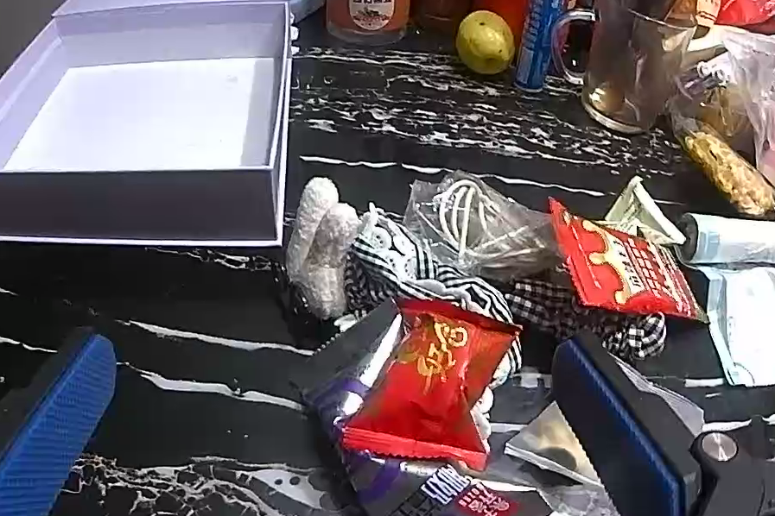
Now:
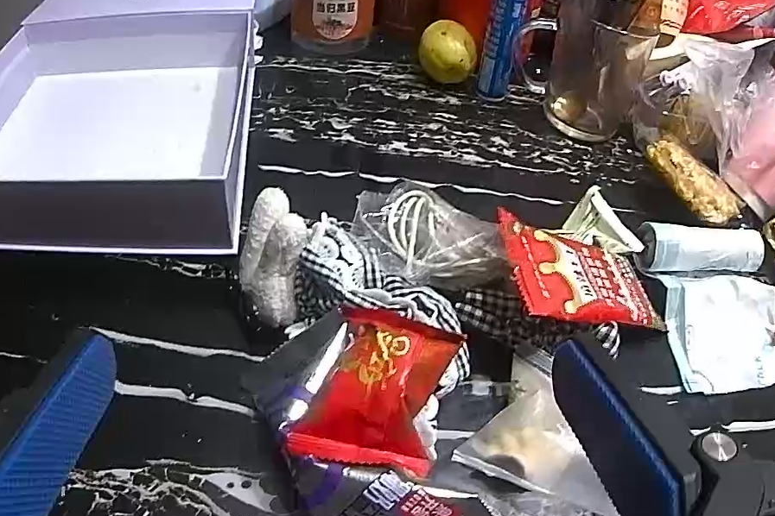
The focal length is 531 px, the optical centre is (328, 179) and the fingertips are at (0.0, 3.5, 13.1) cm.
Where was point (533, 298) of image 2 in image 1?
[585, 288]
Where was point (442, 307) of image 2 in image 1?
[495, 298]
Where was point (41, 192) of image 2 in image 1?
[79, 183]
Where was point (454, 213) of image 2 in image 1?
[505, 203]
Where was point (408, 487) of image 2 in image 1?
[466, 481]
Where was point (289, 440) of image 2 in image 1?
[344, 435]
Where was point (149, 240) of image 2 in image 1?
[190, 232]
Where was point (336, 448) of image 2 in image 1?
[393, 442]
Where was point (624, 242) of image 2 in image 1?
[666, 234]
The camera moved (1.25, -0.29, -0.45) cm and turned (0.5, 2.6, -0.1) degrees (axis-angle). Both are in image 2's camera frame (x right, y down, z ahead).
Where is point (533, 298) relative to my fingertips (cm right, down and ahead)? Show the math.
Match in image 1: (585, 288)
Lens distortion: too large to triangulate
Estimated depth: about 22.4 cm
Right of the camera: about 9.3 cm
Down from the camera: about 5.4 cm
From the fingertips = (right, down, depth) - fingertips = (9.3, 5.4, 22.4) - (0.0, 3.5, 13.1) = (9.3, 1.9, 9.3) cm
Between the fingers? no
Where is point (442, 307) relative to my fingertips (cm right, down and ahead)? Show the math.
Match in image 1: (495, 298)
Lens distortion: too large to triangulate
Estimated depth: about 23.7 cm
Right of the camera: about 5.3 cm
Down from the camera: about 6.0 cm
From the fingertips = (right, down, depth) - fingertips = (5.3, 6.0, 23.7) - (0.0, 3.5, 13.1) = (5.3, 2.5, 10.6) cm
Between the fingers? no
